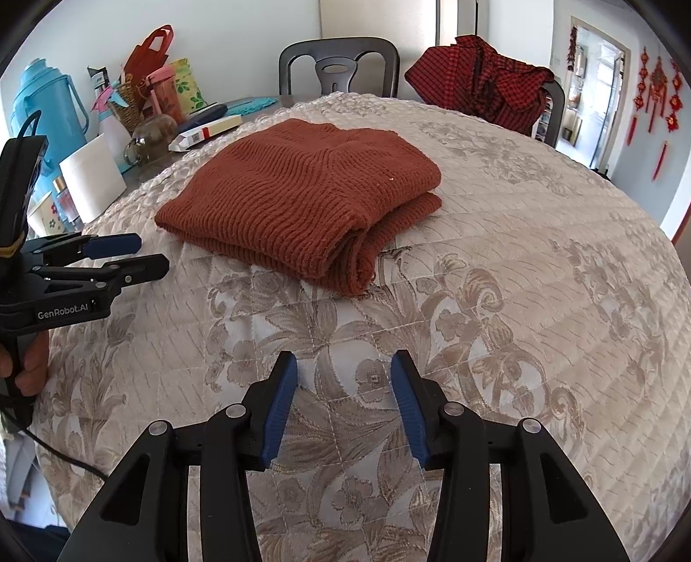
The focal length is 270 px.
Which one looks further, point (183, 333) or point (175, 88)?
point (175, 88)

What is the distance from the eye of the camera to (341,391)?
0.365ft

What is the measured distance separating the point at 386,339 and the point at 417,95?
0.841m

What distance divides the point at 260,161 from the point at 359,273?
0.369ft

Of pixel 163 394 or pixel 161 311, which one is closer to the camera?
pixel 163 394

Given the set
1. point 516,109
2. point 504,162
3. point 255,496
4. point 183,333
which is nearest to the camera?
point 255,496

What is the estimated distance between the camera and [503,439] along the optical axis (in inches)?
2.41

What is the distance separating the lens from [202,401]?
4.21 inches

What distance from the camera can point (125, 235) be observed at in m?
0.175

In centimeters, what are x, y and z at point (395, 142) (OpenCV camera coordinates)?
(4.2, -11.4, 19.8)

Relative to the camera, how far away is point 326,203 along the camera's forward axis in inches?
5.19

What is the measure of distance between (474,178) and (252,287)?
235 mm

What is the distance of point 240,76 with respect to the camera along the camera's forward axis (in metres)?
0.714

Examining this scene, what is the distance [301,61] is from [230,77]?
263 millimetres

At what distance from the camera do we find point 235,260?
167 millimetres

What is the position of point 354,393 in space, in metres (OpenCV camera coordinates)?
(0.004, 0.049, 0.111)

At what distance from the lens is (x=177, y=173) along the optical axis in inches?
11.17
